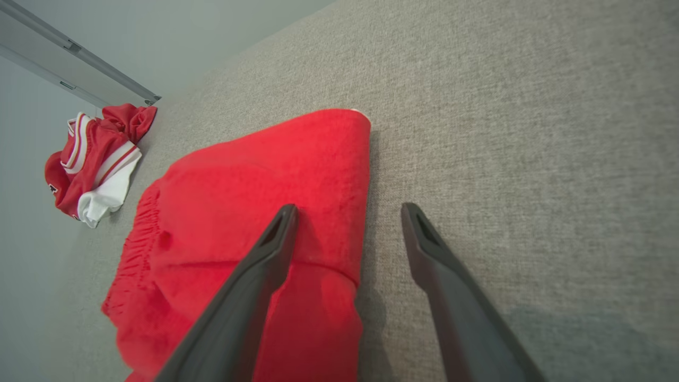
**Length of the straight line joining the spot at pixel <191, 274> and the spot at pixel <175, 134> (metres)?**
0.215

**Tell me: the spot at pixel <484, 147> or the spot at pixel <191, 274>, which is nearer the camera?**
spot at pixel <484, 147>

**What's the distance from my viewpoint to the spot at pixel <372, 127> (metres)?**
0.144

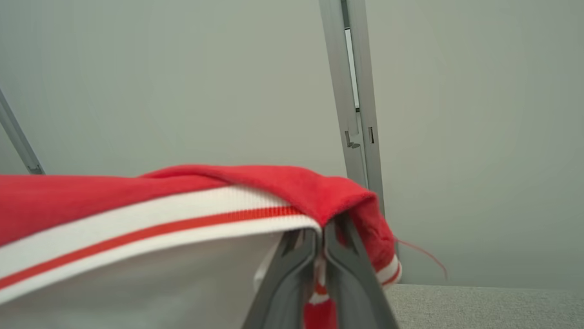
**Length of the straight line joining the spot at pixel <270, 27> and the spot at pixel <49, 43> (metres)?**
0.516

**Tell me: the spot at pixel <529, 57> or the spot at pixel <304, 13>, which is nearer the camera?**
spot at pixel <529, 57>

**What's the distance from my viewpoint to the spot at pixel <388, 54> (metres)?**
0.533

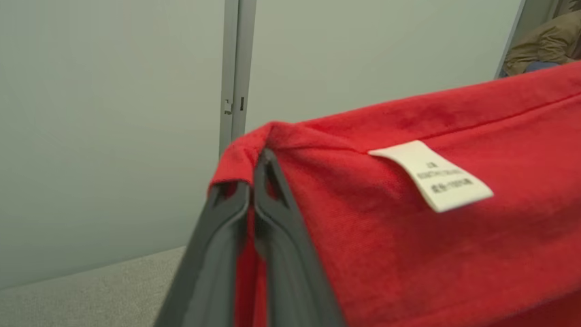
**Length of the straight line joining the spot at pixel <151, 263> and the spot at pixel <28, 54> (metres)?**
0.308

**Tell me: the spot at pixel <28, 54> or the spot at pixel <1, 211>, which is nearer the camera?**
spot at pixel <28, 54>

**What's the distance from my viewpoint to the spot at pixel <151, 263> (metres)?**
0.423

